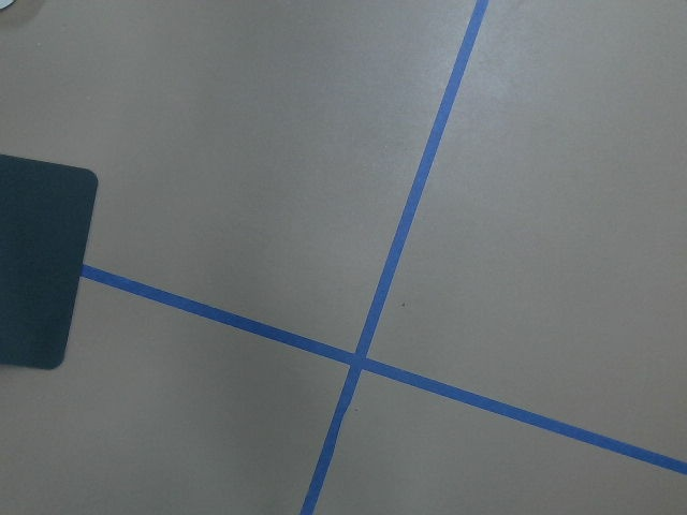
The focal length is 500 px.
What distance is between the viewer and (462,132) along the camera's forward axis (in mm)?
428

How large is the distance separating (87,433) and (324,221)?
0.258 m

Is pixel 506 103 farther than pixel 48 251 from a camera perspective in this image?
Yes

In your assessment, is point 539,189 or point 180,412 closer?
point 180,412

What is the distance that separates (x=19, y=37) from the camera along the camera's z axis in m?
0.408

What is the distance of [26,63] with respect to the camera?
1.336ft

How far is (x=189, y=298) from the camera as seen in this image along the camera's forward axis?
1.339 feet

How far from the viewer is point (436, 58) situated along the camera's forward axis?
430 millimetres

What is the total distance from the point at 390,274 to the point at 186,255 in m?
0.170

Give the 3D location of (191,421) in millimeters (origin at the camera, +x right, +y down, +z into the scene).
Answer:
(-124, 135, 404)

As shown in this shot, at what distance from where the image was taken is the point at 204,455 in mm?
404

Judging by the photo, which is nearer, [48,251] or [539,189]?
[48,251]

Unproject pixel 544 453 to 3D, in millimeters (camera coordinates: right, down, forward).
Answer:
(172, 169, 422)

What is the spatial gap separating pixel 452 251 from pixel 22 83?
15.15 inches

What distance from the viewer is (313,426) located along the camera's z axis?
0.410 metres

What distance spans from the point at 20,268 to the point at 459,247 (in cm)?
35.9

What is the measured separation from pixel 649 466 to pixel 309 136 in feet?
1.344

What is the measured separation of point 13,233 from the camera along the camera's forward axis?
39.5 cm

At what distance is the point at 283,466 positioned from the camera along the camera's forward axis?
1.336 feet

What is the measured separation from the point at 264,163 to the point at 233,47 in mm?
102

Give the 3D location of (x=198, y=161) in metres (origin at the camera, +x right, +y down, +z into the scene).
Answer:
(-0.122, -0.079, 0.413)
